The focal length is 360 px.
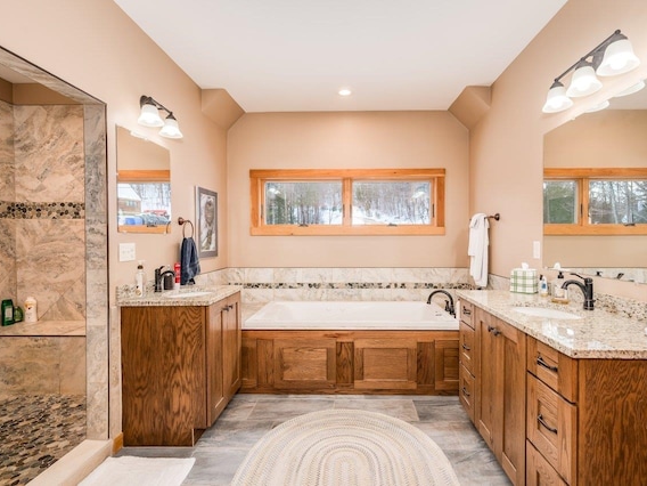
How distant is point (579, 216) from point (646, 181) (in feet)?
1.41

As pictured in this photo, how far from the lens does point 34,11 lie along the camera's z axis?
167 centimetres

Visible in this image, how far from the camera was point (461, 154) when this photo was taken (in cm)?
386

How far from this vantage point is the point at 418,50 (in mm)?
2663

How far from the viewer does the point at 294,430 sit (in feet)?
8.03

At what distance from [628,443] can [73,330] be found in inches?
137

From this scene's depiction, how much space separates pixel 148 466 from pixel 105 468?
0.23 m

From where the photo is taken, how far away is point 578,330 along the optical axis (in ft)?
4.96

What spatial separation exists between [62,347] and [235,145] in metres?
2.46

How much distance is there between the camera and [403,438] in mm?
2307

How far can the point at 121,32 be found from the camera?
7.52 ft

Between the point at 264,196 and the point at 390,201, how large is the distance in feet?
4.64

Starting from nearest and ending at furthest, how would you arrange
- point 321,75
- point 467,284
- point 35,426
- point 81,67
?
1. point 81,67
2. point 35,426
3. point 321,75
4. point 467,284

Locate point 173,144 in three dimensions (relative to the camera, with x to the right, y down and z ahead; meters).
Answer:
(-1.20, -0.79, 2.93)

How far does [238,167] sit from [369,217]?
5.14 feet

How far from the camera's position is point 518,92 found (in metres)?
2.73

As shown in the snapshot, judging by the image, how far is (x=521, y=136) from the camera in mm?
2684

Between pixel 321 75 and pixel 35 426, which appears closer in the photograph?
pixel 35 426

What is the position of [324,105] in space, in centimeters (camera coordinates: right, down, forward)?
(1, -143, 374)

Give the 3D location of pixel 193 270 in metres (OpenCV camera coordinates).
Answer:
(-1.07, 0.23, 3.01)

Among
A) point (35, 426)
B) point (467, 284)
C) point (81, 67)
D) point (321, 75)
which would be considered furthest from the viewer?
point (467, 284)

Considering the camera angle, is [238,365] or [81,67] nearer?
[81,67]

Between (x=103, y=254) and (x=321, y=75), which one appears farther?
(x=321, y=75)
